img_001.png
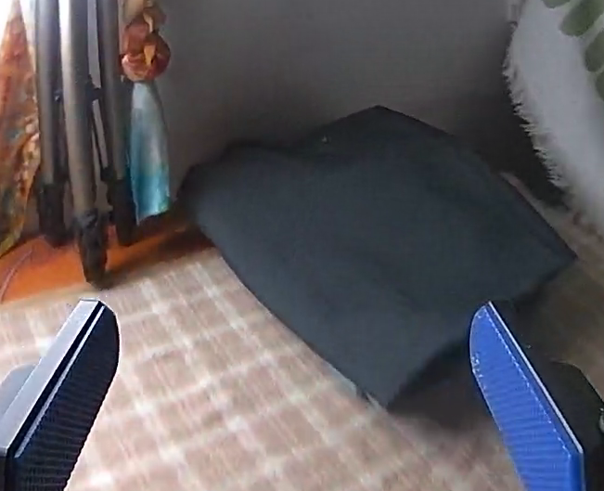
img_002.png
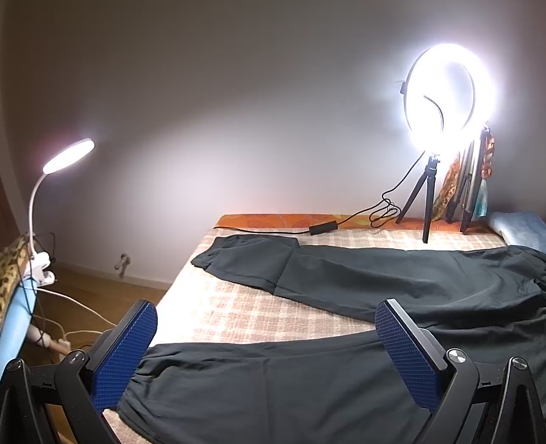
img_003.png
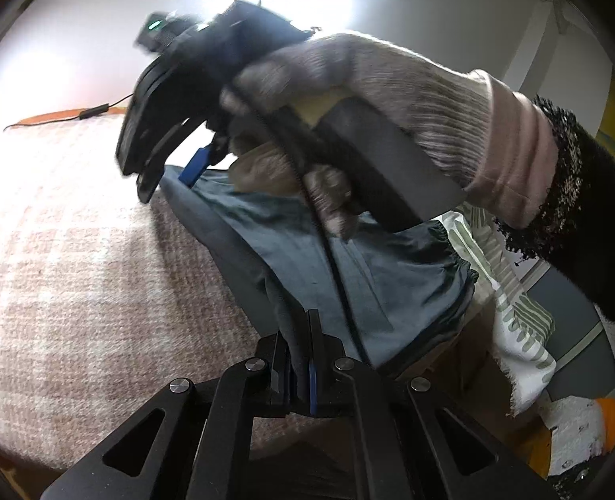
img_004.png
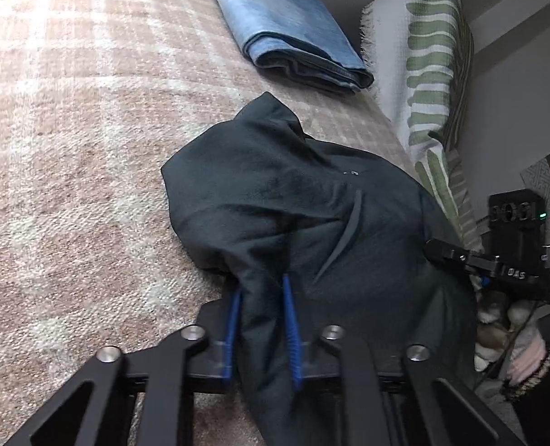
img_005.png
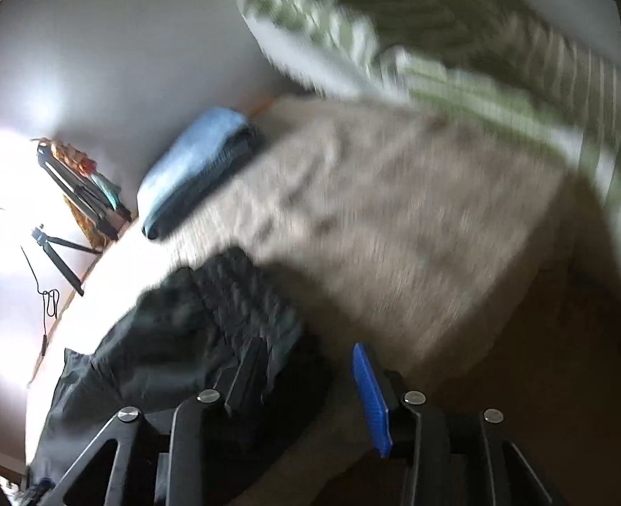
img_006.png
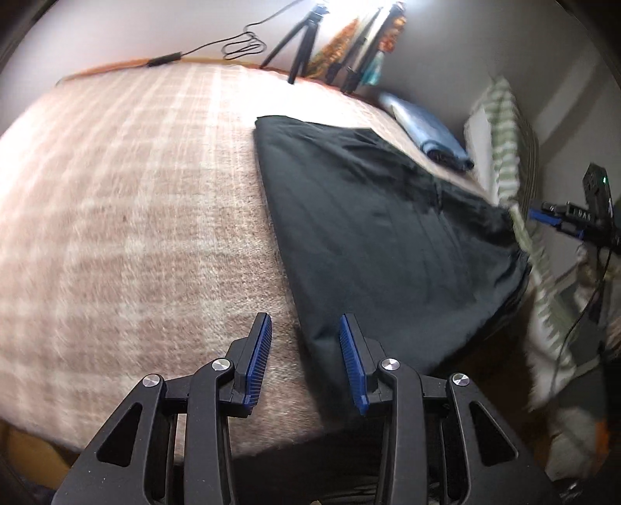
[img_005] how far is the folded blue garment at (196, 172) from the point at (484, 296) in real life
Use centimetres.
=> About 38.0 cm.
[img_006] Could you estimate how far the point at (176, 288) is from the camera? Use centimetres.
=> About 18.0 cm.
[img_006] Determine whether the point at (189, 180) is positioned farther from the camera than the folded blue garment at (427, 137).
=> No.
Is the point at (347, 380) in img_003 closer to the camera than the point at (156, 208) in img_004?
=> Yes.
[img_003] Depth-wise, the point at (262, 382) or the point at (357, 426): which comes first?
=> The point at (357, 426).
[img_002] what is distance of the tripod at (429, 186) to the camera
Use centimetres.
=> About 53.7 cm.
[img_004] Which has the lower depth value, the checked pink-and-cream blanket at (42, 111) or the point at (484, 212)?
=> The checked pink-and-cream blanket at (42, 111).
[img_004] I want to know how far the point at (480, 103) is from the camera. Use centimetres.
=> About 93.4 cm.
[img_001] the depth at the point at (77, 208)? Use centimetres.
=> About 37.7 cm.
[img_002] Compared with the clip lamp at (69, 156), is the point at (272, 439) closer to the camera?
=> Yes.
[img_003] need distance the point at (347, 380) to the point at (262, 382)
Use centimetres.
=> About 2.9 cm.
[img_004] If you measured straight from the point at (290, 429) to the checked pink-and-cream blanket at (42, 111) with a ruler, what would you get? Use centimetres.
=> About 17.8 cm.
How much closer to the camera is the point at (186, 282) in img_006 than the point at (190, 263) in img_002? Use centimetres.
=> 32.2 cm.
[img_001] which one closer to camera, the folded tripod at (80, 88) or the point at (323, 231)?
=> The folded tripod at (80, 88).
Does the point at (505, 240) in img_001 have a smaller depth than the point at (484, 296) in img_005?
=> No.
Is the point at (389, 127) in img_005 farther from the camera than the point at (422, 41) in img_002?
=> No.
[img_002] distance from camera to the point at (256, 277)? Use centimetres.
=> About 45.0 cm.
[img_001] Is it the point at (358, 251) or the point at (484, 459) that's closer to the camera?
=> The point at (484, 459).
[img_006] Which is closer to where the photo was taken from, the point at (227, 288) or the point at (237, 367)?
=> The point at (237, 367).
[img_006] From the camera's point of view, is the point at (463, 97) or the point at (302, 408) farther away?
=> The point at (463, 97).
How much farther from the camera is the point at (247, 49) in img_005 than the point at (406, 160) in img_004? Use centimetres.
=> 9.5 cm.
